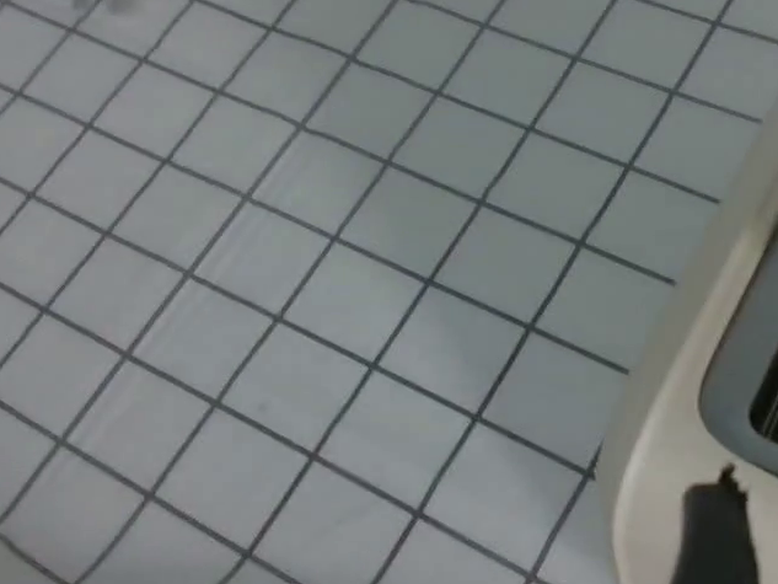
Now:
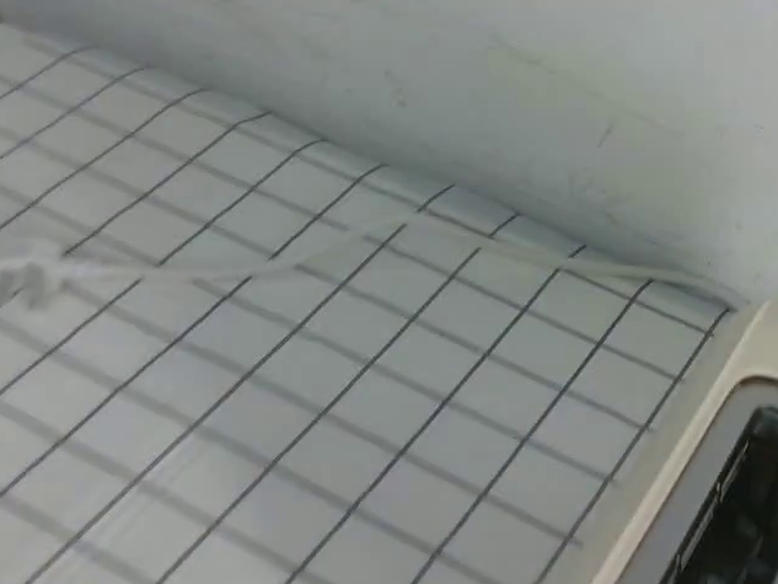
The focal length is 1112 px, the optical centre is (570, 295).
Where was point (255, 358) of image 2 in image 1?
[358, 36]
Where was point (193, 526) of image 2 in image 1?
[314, 240]
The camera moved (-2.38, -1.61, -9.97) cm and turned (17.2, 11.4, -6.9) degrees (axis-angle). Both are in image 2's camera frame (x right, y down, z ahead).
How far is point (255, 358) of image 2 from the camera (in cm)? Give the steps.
In image 1: (358, 36)
Lens distortion: small
With the camera's turn undone = (358, 36) rotated by (-17.2, -11.4, 6.9) degrees = (139, 332)
Shift in x = 139 − 255 = -116 px
Pixels from centre = 139 − 570 = -431 px
Depth = (focal length × move right − pixels from centre × move ahead) ÷ shift = (1112 × (-2.38) − (-431) × (-9.97)) ÷ (-116) = (-2646.56 − 4297.07) ÷ (-116) = -6943.63 ÷ (-116) = 59.9 cm
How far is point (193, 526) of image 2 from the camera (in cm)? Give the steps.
In image 1: (314, 240)
Lens distortion: small
With the camera's turn undone = (314, 240) rotated by (-17.2, -11.4, 6.9) degrees = (43, 540)
Shift in x = 43 − 193 = -150 px
Pixels from centre = 43 − 570 = -527 px
Depth = (focal length × move right − pixels from centre × move ahead) ÷ shift = (1112 × (-2.38) − (-527) × (-9.97)) ÷ (-150) = (-2646.56 − 5254.19) ÷ (-150) = -7900.75 ÷ (-150) = 52.7 cm
